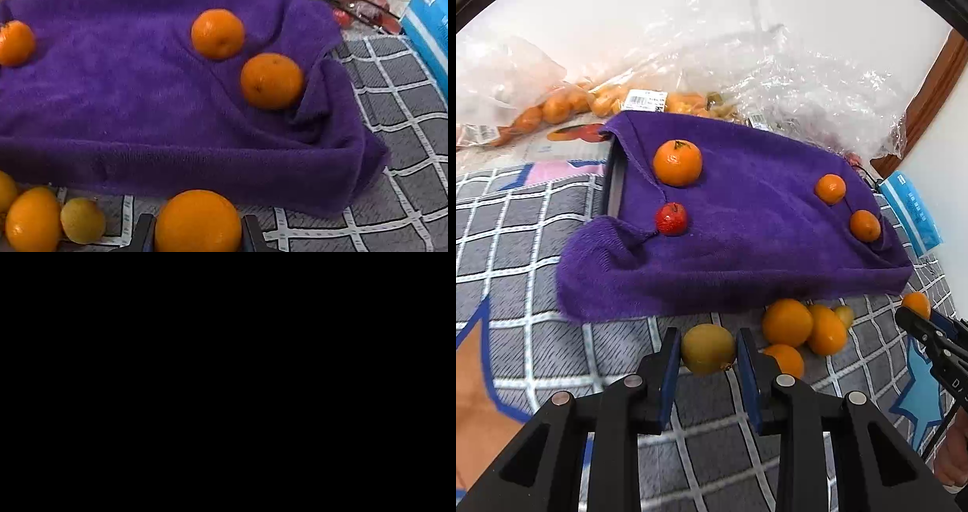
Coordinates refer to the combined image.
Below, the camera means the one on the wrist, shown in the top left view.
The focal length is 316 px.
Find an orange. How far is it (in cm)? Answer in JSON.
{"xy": [198, 234], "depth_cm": 9.8}
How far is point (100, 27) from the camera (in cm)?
27.8
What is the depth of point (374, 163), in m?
0.170
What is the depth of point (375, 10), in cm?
28.8
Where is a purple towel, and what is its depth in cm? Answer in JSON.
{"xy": [116, 103], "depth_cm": 21.5}
